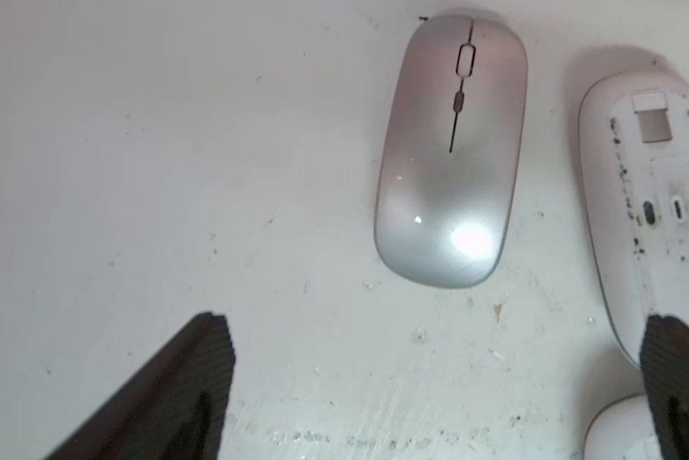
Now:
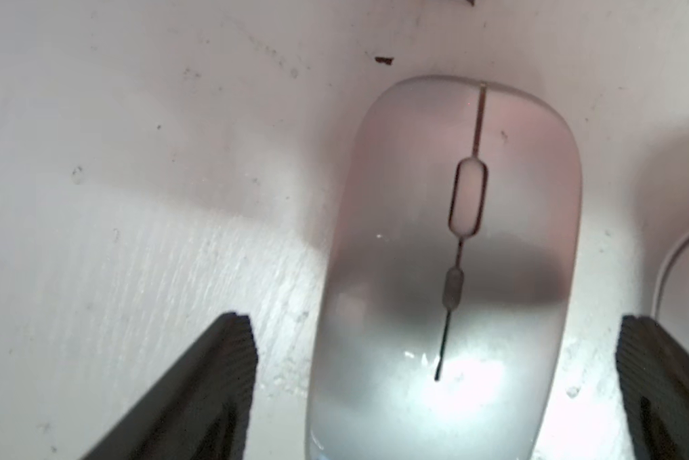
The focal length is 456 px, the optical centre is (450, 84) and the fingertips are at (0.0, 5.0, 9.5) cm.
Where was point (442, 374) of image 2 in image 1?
[453, 148]
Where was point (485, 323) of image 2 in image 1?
[476, 122]
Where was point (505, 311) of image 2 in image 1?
[487, 116]
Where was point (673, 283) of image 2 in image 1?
[582, 115]
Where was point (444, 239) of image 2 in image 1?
[453, 79]
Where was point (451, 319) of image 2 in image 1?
[458, 117]
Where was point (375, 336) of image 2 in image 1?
[417, 129]
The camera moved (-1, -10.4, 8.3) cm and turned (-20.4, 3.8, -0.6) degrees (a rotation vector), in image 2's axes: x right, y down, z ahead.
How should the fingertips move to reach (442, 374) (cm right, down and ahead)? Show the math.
Match in image 1: (453, 148)
Lens distortion: small
With the camera's turn undone = (453, 148) rotated by (20.4, -3.8, 0.6) degrees = (422, -17)
Shift in y = -17 - 374 = -391 px
Pixels from centre = -17 - 84 = -101 px
Depth = (focal length * move down - pixels from centre * move ahead) / shift = (456 * (-10.4) - (-101) * 8.3) / (-391) = (-4742.4 - (-838.3)) / (-391) = -3904.1 / (-391) = 10.0 cm
Right of the camera: about -0.2 cm
Down from the camera: about 5.9 cm
Offset = (right, down, depth) - fingertips = (-0.2, 5.9, 10.0) - (0.0, 5.0, 9.5) = (-0.2, 0.9, 0.5) cm
Between the fingers? maybe
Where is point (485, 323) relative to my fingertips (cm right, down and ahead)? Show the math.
Match in image 1: (476, 122)
Lens distortion: small
With the camera's turn undone = (476, 122) rotated by (20.4, -3.8, 0.6) degrees = (446, -43)
Shift in y = -43 - 323 = -366 px
Pixels from centre = -43 - 84 = -127 px
Depth = (focal length * move down - pixels from centre * move ahead) / shift = (456 * (-10.4) - (-127) * 8.3) / (-366) = (-4742.4 - (-1054.1)) / (-366) = -3688.3 / (-366) = 10.1 cm
Right of the camera: about 0.8 cm
Down from the camera: about 5.0 cm
Offset = (right, down, depth) - fingertips = (0.8, 5.0, 10.1) - (0.0, 5.0, 9.5) = (0.8, 0.0, 0.6) cm
Between the fingers? maybe
